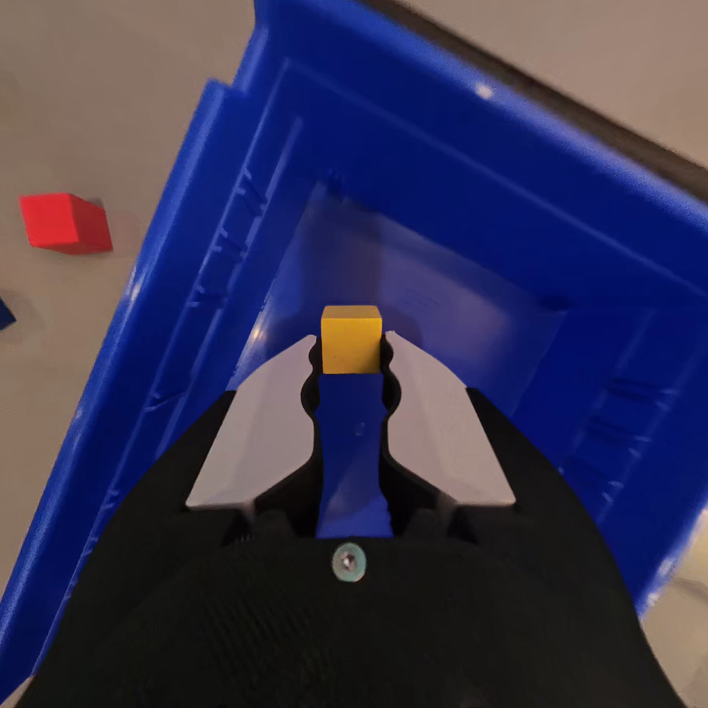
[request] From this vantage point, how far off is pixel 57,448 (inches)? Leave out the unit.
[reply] 7.8
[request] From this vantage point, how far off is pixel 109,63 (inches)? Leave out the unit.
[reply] 6.7
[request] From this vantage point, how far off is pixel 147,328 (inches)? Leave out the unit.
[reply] 4.0
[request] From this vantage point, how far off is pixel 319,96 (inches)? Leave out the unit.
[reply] 4.4
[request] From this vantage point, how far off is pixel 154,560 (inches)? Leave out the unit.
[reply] 2.1
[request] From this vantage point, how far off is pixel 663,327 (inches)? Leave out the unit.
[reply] 5.7
